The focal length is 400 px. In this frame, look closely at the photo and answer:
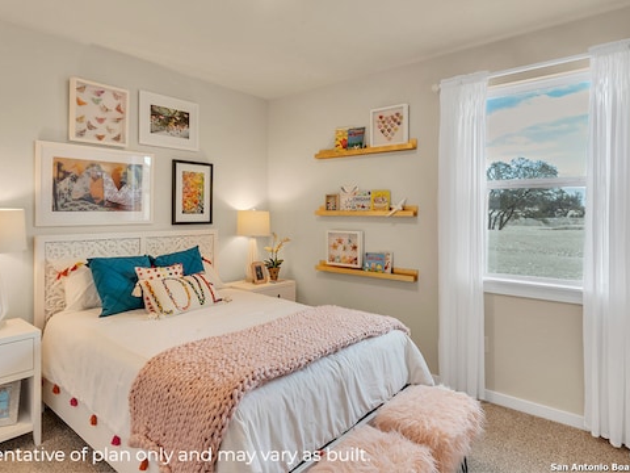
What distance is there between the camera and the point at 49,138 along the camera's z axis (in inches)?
106

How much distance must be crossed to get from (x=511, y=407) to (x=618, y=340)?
33.4 inches

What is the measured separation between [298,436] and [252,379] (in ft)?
1.11

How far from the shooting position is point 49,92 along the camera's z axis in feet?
8.80

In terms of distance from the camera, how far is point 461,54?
10.2 ft

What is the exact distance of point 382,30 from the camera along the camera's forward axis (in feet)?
9.11

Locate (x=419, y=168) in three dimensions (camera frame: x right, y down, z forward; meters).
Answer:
(0.84, -0.55, 3.33)

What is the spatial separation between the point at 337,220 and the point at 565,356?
201cm

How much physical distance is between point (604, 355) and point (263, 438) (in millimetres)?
2178

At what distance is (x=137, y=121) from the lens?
3.19 metres

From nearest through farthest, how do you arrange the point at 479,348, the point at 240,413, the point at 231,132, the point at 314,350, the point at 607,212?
1. the point at 240,413
2. the point at 314,350
3. the point at 607,212
4. the point at 479,348
5. the point at 231,132

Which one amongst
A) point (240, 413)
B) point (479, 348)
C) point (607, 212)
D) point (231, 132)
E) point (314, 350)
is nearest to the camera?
point (240, 413)

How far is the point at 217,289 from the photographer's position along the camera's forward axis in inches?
133

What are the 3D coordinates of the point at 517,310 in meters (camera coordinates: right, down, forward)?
(1.42, 0.52, 2.94)

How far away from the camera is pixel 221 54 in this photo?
3.10 meters

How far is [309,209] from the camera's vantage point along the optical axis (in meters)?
4.04

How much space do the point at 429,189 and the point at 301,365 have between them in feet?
6.54

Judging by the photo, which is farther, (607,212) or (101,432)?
(607,212)

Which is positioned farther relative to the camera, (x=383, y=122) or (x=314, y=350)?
(x=383, y=122)

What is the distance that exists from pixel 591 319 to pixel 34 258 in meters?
3.63

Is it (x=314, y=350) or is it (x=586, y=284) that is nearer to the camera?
(x=314, y=350)

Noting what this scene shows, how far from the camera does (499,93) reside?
301 cm

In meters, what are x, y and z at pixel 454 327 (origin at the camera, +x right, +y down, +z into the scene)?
(1.04, 0.68, 3.10)
